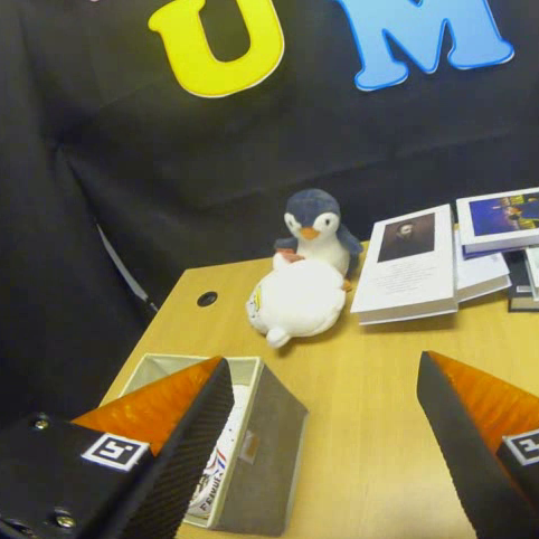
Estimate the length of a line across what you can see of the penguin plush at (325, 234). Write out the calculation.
Actual size ≈ 16.6 cm
Opposite edges: (286, 212), (359, 253)
Size in the image = √((359 − 286)² + (253 − 212)²) = 84 px
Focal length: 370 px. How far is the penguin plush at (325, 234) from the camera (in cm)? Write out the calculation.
Depth = focal length × actual size ÷ size in the image = 370 × 16.6 ÷ 84 = 73.1 cm
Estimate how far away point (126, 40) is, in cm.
73.0
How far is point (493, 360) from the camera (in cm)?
45.7
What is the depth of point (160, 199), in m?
0.97
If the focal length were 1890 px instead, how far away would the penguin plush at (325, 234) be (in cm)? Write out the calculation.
Depth = focal length × actual size ÷ size in the image = 1890 × 16.6 ÷ 84 = 373.5 cm
